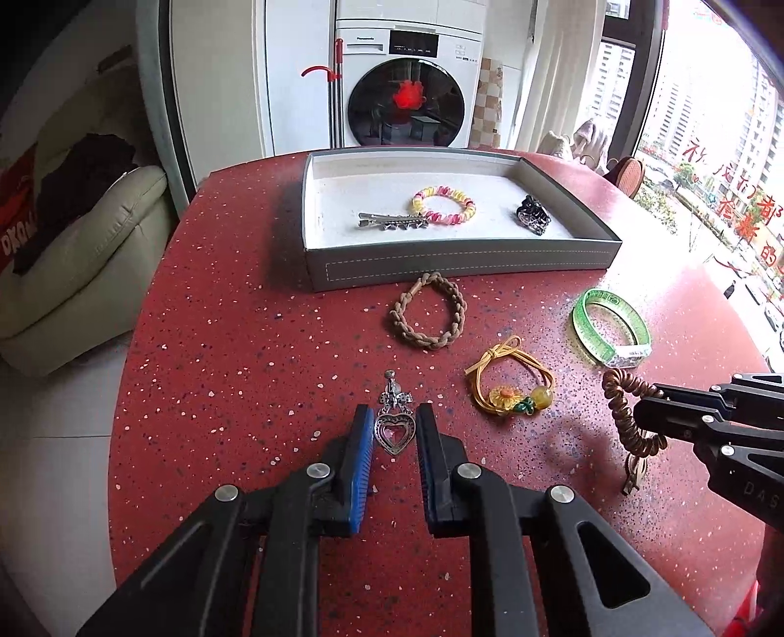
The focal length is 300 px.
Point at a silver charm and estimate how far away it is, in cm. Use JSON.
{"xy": [387, 222], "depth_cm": 24.9}
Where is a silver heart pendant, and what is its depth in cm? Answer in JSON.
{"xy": [396, 429], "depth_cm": 13.4}
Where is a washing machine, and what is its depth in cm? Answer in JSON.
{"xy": [409, 78], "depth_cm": 87.5}
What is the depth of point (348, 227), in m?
0.255
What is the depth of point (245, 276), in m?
0.218
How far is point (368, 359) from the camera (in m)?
0.176
